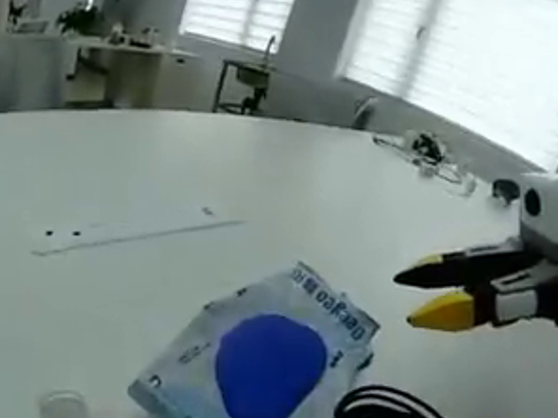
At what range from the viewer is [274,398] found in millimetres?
268

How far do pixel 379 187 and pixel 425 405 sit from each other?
0.714 metres

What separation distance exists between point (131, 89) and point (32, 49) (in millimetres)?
2769

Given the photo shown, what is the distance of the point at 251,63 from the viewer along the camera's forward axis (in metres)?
3.260

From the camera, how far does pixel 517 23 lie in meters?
1.967

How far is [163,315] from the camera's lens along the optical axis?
34.6cm

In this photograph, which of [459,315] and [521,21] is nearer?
[459,315]

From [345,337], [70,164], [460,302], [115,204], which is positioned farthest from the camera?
[70,164]

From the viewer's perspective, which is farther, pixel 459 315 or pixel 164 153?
pixel 164 153

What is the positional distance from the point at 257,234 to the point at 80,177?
0.288 meters

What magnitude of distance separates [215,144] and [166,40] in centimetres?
320.4

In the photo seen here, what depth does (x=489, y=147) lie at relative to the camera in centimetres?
218.7

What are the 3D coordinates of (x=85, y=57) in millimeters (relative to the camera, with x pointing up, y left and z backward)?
(2114, 2576, -4648)

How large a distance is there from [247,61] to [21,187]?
325.7 cm

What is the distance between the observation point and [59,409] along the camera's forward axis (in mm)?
193

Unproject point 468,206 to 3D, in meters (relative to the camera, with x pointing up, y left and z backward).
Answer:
(0.022, -0.578, -1.125)

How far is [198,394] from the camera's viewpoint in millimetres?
242

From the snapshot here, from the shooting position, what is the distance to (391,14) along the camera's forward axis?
101.05 inches

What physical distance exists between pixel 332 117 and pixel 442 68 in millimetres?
880

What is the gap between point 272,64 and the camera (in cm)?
331.6

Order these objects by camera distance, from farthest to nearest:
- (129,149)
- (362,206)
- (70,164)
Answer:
(362,206)
(129,149)
(70,164)

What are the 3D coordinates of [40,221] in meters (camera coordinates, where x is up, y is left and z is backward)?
(-0.006, 0.289, -0.421)

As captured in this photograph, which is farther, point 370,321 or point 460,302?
point 370,321
